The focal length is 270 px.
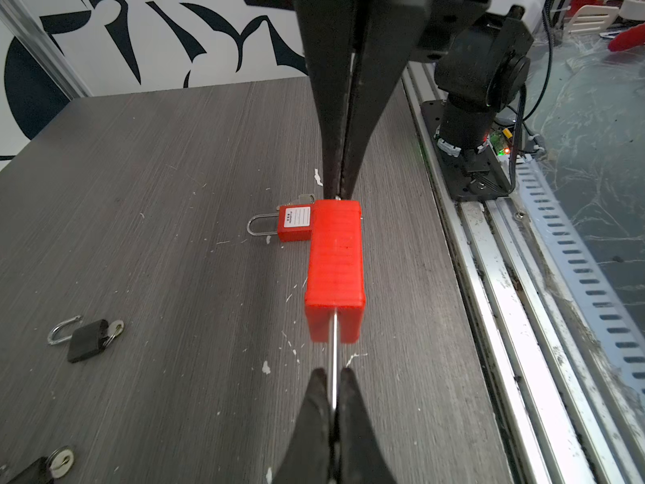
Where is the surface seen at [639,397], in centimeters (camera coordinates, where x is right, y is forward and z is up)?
(24.3, 20.3, -11.2)

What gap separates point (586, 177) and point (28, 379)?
2.120 feet

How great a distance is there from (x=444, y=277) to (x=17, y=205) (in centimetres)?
61.8

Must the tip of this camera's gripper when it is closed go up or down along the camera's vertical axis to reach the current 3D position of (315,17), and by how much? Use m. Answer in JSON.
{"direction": "up", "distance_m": 0.114}

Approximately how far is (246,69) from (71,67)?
15.21 inches

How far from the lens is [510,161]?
310 mm

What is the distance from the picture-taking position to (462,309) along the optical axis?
262 mm

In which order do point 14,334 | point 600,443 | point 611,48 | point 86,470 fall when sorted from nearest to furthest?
point 600,443 < point 86,470 < point 14,334 < point 611,48

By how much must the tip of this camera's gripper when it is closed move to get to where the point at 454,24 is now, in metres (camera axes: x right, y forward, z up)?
(0.058, 0.021, 0.139)

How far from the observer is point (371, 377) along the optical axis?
0.241 meters

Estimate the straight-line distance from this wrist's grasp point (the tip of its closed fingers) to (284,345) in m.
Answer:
0.178

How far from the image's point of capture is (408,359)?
245 millimetres

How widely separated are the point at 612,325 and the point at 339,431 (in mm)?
302

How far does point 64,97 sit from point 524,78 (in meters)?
0.880

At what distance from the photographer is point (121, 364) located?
0.274 metres

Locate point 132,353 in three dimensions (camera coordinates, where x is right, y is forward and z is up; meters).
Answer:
(-0.189, 0.279, -0.103)

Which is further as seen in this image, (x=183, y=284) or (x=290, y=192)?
(x=290, y=192)

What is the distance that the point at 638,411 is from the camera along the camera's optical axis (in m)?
0.201

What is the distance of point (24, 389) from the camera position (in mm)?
273

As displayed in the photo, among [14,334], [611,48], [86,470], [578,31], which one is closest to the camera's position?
[86,470]

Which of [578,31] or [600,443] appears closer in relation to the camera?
[600,443]

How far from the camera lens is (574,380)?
21.9cm

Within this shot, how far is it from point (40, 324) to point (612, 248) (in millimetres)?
614

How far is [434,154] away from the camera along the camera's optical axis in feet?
1.228

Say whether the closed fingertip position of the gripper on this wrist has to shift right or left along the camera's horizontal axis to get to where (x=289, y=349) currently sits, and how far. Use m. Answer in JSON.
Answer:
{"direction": "left", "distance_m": 0.033}

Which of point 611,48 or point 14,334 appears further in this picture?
point 611,48

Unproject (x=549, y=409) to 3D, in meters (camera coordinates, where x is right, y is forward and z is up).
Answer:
(0.179, 0.212, -0.123)
